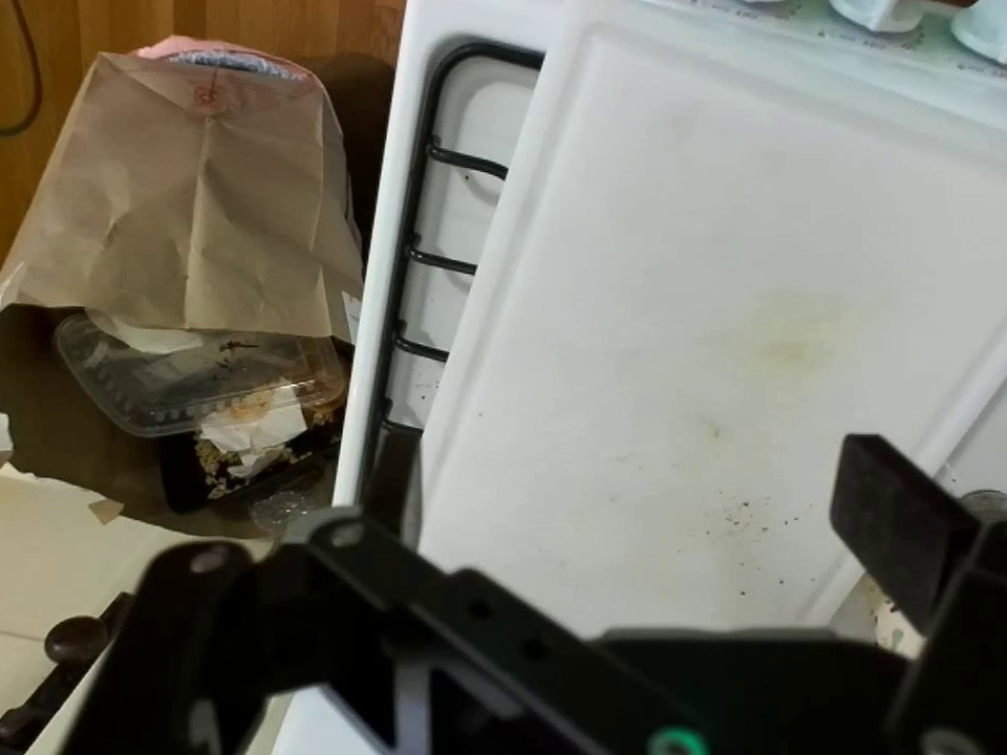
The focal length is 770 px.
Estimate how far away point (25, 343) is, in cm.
65.5
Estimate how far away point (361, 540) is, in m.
0.114
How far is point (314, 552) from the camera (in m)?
0.112
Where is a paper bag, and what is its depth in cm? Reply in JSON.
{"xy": [188, 232], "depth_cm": 61.7}
